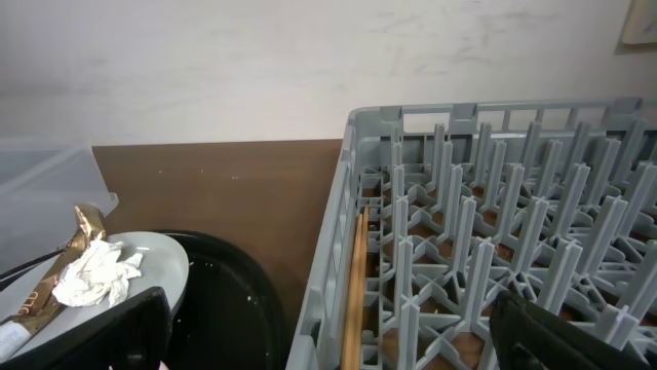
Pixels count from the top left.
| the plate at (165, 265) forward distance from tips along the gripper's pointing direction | 21 cm |
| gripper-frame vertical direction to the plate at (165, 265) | down |
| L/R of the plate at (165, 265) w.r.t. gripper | left |
